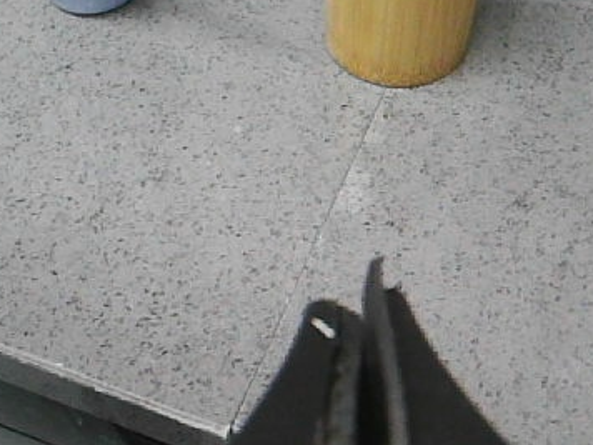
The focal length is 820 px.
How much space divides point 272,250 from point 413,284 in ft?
0.215

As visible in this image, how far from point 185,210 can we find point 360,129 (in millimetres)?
98

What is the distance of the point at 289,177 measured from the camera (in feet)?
1.309

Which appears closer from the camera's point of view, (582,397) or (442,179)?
(582,397)

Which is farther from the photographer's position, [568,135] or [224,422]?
[568,135]

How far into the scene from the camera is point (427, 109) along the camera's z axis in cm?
42.2

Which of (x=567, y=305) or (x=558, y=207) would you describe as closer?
(x=567, y=305)

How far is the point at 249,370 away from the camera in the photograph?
34.5 cm

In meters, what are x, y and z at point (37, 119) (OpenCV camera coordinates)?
(-0.132, -0.053, 0.424)

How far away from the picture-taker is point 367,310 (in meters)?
0.112

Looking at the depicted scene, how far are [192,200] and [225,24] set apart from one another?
0.123m

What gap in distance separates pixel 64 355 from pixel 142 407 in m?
0.041

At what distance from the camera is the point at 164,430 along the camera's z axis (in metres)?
0.350

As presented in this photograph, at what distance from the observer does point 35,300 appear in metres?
0.365

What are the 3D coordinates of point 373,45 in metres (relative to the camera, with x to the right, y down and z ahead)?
(0.039, -0.089, 0.407)

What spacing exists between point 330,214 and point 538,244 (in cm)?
9.7

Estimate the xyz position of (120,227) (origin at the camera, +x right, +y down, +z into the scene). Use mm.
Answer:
(-81, 2, 386)

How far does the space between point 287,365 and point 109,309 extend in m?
0.279

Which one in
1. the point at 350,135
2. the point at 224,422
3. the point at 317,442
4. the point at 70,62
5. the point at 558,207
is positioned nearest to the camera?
the point at 317,442

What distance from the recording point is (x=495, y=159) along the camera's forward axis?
403mm

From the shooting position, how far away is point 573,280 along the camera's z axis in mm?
363

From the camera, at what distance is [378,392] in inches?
3.63

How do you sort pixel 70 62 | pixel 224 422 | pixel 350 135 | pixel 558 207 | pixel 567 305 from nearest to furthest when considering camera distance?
pixel 224 422 < pixel 567 305 < pixel 558 207 < pixel 350 135 < pixel 70 62
